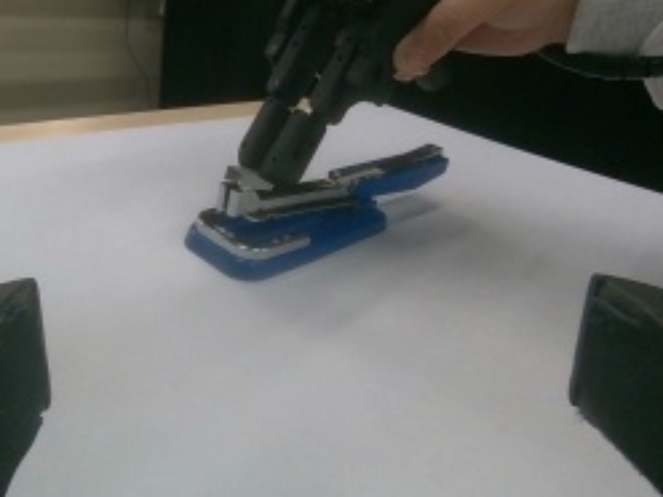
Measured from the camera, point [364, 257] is 350 mm away.
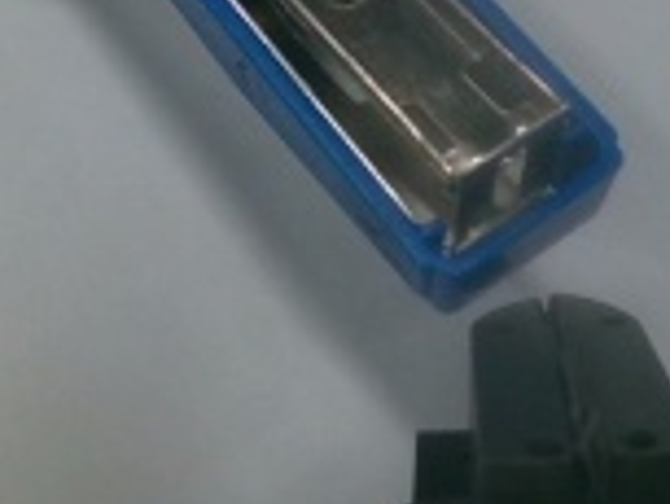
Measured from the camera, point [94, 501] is 116 mm away.
